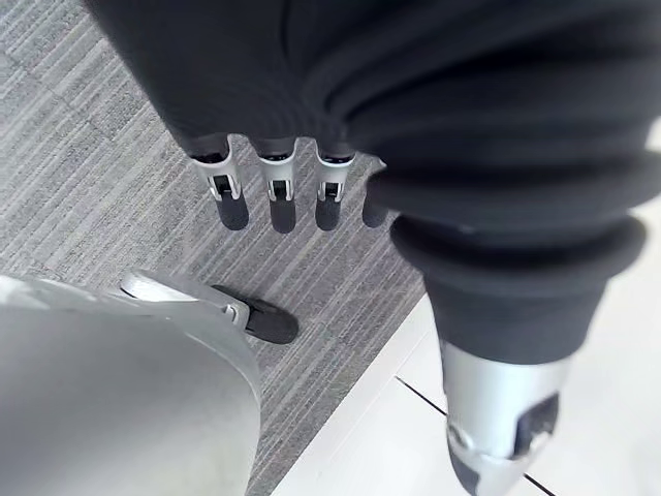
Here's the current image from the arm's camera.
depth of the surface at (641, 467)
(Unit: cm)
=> It's about 23.3 centimetres away.
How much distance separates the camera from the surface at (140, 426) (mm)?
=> Depth: 108 millimetres.
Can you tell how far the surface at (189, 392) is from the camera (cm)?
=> It's about 13.2 centimetres away.
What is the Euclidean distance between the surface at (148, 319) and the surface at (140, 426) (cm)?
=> Roughly 5.0 centimetres in a straight line.
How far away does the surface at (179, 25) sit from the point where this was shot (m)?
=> It's 0.061 metres away.
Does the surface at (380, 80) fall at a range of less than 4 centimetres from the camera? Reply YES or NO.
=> NO
